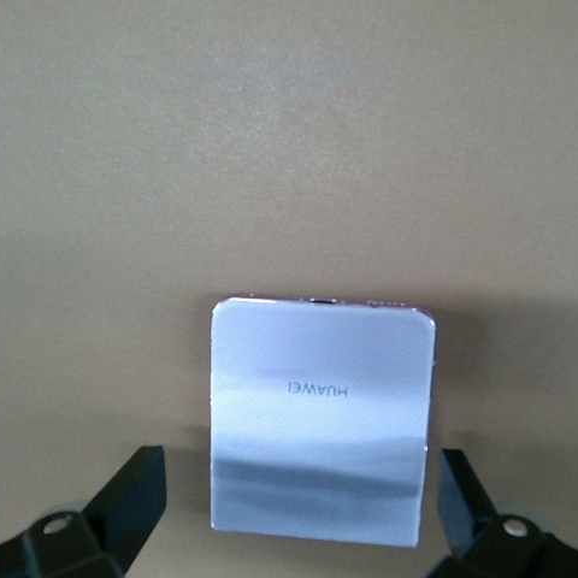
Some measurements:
To line the gripper up with the pale phone located at 322,419, it should move 0.6 cm right and 1.7 cm up.
